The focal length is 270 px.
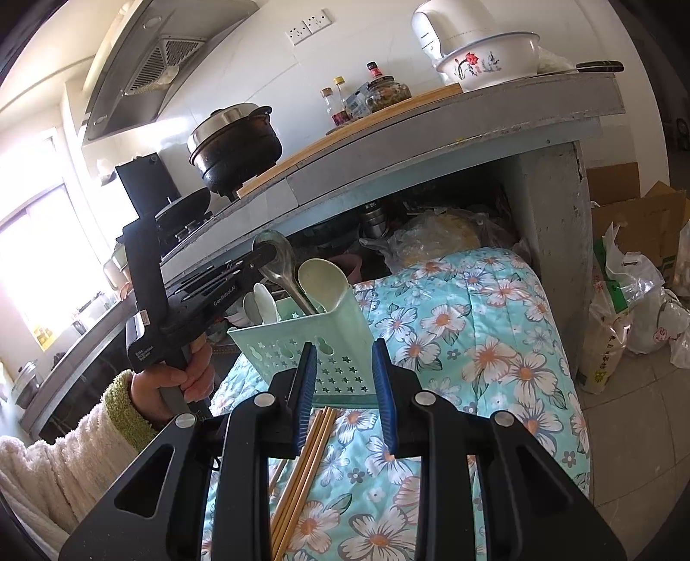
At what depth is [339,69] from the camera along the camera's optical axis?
2.351 ft

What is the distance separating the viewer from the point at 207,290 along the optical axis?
20.0cm

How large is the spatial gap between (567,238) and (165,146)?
5.799 ft

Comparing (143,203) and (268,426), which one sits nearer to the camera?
(268,426)

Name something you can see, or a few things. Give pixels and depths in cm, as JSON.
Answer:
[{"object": "metal spoon", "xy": [276, 263], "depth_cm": 28.9}, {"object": "floral quilt", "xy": [474, 336], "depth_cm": 30.3}]

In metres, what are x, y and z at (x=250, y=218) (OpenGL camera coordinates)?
(-0.182, 0.133, -0.494)

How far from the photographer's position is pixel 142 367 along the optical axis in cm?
15.9

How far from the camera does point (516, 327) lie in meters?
0.272

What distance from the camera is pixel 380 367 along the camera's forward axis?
101 millimetres

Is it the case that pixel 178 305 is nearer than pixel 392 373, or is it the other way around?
pixel 392 373

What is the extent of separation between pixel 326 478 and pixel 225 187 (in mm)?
753

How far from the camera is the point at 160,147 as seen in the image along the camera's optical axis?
1.125 meters

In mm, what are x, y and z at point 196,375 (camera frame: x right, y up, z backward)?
(-137, -85, -214)

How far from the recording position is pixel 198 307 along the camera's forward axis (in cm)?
18.1

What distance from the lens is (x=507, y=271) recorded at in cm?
37.2

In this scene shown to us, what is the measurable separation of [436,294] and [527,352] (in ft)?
0.640

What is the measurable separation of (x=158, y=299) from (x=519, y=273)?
46.3 cm

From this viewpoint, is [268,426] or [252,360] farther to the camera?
[252,360]
